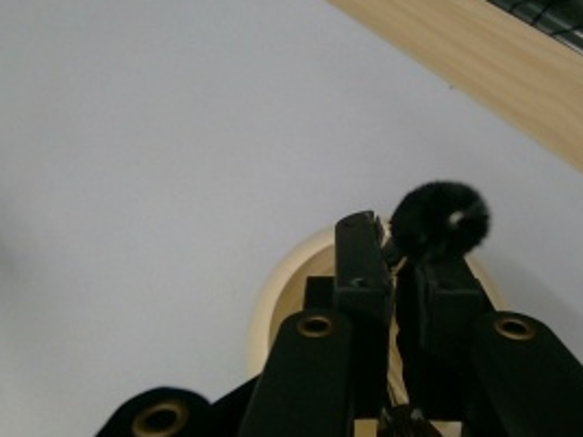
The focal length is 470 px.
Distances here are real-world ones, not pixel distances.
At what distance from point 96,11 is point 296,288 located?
0.37 m

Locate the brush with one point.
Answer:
(440,218)

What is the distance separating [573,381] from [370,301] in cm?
3.3

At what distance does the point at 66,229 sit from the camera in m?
0.35

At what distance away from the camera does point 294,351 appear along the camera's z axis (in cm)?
6.9

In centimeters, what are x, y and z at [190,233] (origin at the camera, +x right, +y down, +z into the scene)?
(-6.6, 1.0, 32.3)

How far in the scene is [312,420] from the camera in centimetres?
5.6

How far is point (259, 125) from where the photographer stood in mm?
346

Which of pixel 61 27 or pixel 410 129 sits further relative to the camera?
pixel 61 27

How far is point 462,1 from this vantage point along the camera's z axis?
1.244 feet

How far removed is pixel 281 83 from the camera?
14.06 inches

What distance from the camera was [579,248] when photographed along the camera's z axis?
0.26 metres

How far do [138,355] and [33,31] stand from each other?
1.069ft

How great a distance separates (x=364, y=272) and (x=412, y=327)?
1.3 cm

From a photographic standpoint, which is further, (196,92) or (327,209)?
(196,92)

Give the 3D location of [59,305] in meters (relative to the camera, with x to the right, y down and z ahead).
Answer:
(-0.150, 0.057, 0.325)

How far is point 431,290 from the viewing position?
0.248ft

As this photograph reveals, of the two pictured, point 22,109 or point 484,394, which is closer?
point 484,394
